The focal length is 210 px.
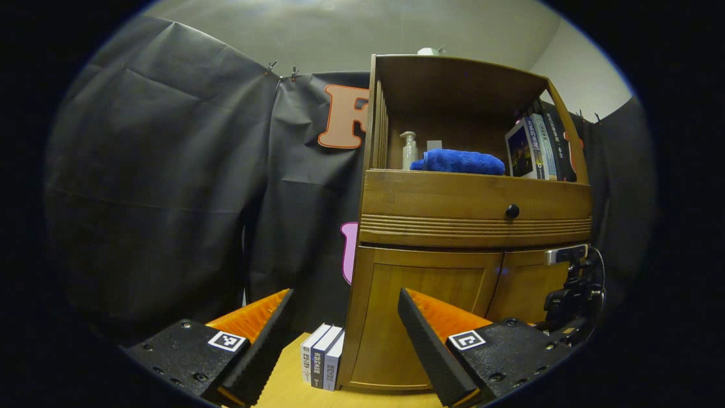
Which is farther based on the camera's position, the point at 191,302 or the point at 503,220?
the point at 191,302

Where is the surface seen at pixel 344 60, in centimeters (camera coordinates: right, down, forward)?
(-7.7, -85.7, 84.4)

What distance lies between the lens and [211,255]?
437mm

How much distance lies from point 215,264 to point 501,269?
675 mm

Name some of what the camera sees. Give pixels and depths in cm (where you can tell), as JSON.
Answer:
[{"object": "blue towel", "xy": [458, 162], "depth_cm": 35.7}, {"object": "wooden shoe cabinet", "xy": [471, 208], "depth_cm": 30.9}, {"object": "black knob", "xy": [512, 211], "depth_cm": 28.5}, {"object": "light wood floor", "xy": [296, 400]}]

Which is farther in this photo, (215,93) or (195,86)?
(215,93)

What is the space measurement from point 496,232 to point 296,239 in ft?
1.934

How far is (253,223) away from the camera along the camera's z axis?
0.598 m

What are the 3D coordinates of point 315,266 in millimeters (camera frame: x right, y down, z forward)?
(-165, 256, 707)

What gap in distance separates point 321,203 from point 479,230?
52.2cm

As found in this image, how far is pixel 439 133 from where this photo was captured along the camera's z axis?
68.8 centimetres

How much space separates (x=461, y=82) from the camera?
0.493 m

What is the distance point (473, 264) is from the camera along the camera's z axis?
308 mm

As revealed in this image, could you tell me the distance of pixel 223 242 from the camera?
0.474m

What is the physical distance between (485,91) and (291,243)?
34.48 inches

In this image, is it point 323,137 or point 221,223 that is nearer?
point 221,223

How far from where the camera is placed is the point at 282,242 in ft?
2.128

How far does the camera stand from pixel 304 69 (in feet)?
2.847
